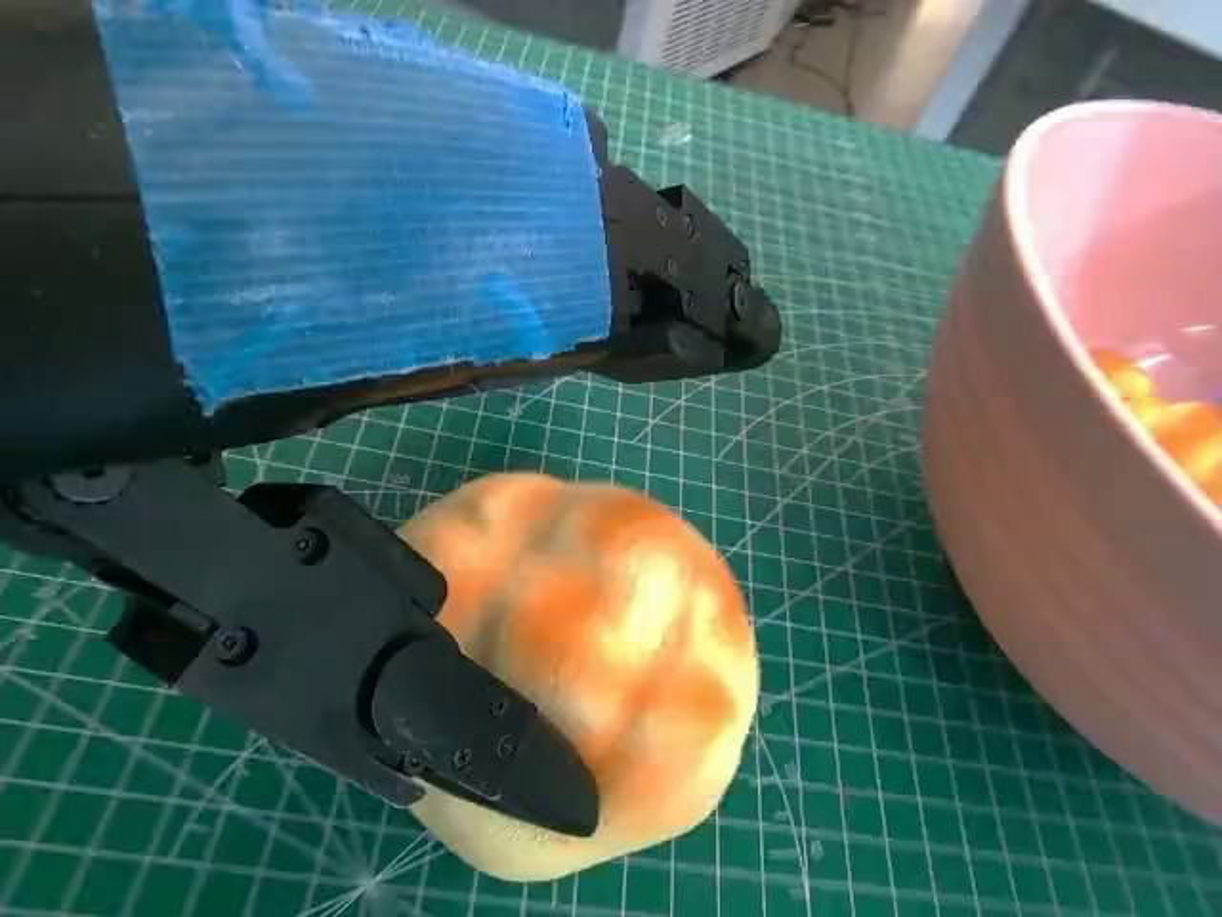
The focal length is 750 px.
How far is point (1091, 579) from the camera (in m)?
0.129
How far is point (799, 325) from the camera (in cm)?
25.1
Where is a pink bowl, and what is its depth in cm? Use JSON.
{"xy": [1079, 539], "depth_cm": 12.9}
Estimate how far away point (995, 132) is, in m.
1.123
